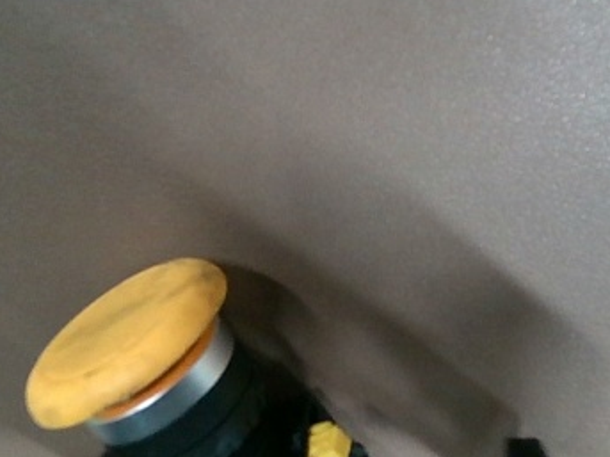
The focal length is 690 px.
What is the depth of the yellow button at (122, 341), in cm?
11.1
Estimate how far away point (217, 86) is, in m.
0.123
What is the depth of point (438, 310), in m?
0.139
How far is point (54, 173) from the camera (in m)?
0.129
